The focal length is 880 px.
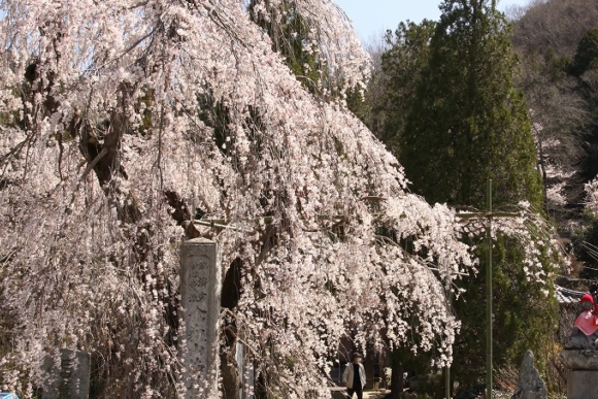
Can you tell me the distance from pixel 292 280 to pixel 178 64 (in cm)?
255

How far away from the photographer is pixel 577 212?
1408 inches

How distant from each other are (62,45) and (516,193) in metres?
9.39

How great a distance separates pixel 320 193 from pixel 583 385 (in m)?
3.57

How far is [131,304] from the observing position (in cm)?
858

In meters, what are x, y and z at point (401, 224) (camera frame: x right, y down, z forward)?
(1.30, 0.31, 11.04)

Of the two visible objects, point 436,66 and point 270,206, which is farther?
point 436,66

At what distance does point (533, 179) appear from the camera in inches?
618

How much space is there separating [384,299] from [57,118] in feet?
23.7

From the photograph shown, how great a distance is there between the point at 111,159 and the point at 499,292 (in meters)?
8.39

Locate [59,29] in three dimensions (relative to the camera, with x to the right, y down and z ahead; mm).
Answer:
(-2257, -1609, 8494)

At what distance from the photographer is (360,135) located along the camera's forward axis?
9796 millimetres

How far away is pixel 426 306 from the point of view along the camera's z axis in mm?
11535

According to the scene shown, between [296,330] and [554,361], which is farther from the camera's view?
[554,361]

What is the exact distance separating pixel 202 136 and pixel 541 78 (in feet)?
101

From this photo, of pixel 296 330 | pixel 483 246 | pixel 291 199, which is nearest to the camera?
pixel 291 199

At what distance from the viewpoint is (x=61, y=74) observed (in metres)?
8.54

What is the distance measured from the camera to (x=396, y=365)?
19902 mm

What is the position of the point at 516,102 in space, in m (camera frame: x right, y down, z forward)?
(4.01, -1.79, 15.94)

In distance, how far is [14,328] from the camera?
894cm

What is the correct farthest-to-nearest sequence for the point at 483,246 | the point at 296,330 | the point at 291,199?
the point at 483,246, the point at 296,330, the point at 291,199

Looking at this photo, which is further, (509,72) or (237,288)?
(509,72)

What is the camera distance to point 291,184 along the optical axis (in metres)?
8.49
